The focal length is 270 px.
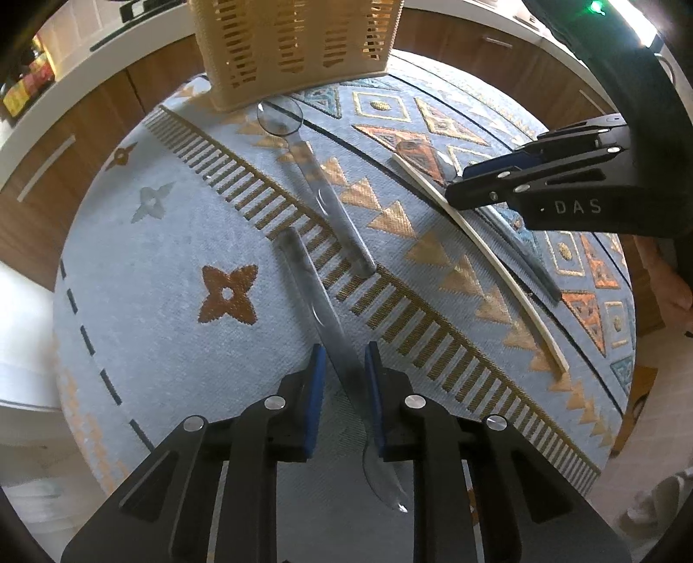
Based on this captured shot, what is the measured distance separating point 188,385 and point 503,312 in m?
0.188

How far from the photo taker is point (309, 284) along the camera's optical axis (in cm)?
14.0

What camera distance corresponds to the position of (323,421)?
0.119m

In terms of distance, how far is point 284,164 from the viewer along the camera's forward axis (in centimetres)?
16.4

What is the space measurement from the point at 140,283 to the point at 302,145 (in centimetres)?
14.5

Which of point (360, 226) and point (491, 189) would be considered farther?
point (360, 226)

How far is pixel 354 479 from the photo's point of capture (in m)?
0.111

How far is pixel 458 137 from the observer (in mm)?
190

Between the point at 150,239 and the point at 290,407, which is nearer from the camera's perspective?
the point at 290,407

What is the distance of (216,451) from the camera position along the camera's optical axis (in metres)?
0.062

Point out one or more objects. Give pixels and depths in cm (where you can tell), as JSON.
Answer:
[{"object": "tan slotted basket", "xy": [294, 43]}, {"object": "patterned blue cloth", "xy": [143, 303], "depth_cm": 12.8}, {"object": "clear spoon", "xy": [312, 285]}]

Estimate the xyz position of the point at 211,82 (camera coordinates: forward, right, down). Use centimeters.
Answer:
(15.8, -11.8, -17.9)

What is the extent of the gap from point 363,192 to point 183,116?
197mm

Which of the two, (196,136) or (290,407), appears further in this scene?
(196,136)

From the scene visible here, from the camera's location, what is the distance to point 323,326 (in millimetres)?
134

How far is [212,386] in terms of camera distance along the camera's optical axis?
0.119 meters

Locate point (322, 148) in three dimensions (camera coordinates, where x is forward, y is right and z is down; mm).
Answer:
(171, -17, -99)

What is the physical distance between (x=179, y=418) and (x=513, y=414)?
0.633ft
